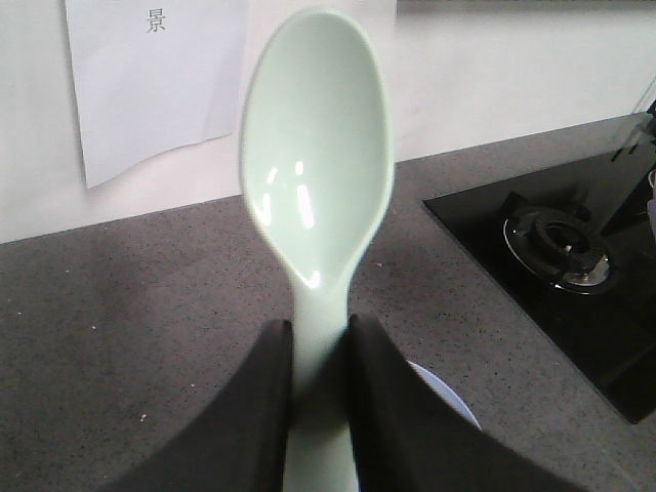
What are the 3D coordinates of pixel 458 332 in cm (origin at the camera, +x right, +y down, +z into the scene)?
(17.5, 14.1, 63.3)

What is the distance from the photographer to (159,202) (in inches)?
26.19

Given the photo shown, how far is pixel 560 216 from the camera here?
79.5 centimetres

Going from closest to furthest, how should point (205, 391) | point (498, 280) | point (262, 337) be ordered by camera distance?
point (262, 337)
point (205, 391)
point (498, 280)

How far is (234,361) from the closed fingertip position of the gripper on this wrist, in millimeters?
446

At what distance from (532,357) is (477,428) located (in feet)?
2.03

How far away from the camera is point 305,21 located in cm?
13.2

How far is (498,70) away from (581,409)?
53.2cm

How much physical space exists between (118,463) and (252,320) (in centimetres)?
19.6

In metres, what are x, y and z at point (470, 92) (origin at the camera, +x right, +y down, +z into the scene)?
(0.255, -0.211, 0.849)

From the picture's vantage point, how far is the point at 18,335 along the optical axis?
51.2cm

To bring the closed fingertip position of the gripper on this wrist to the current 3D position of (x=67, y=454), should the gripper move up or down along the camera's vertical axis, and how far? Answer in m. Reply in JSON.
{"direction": "down", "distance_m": 0.174}

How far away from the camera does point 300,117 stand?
13.7cm

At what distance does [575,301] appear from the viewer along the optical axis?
0.71 m

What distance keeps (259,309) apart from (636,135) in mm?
988

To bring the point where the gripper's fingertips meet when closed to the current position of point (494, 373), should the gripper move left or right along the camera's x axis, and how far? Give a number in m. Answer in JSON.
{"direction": "right", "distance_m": 0.207}

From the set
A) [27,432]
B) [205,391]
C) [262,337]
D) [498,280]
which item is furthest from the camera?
[498,280]

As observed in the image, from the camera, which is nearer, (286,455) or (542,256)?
(286,455)

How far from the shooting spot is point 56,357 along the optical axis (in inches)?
19.87

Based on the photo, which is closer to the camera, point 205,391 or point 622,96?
point 205,391

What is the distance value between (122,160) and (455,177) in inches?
21.92

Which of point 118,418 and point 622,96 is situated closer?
point 118,418

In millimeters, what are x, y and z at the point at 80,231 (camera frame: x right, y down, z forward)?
(-289, 14, 622)

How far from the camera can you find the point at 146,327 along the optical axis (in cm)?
54.8

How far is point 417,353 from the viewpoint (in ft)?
1.96

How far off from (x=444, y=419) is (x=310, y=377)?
38mm

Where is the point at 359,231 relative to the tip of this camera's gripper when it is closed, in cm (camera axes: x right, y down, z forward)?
(1.0, -2.7, 0.7)
